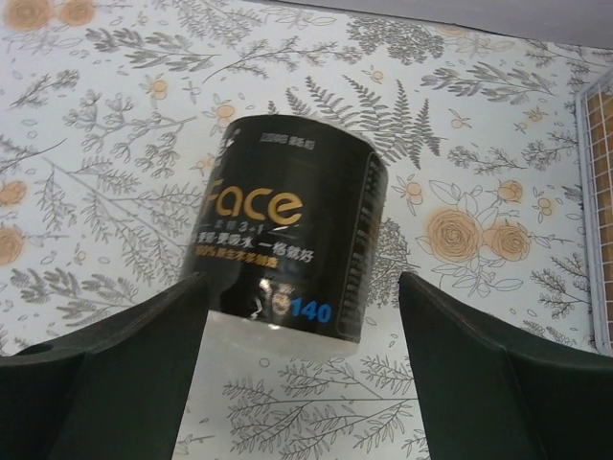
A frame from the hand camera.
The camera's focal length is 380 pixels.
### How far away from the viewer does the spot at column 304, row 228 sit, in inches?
The depth is 6.6 in.

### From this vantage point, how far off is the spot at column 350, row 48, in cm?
The spot at column 350, row 48 sits about 30.7 cm away.

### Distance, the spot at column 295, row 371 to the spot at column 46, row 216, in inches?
8.2 in

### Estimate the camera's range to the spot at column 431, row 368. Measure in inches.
Approximately 4.4 in.

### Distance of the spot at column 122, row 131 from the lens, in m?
0.285 m or so.

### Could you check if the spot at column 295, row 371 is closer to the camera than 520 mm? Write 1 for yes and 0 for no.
1

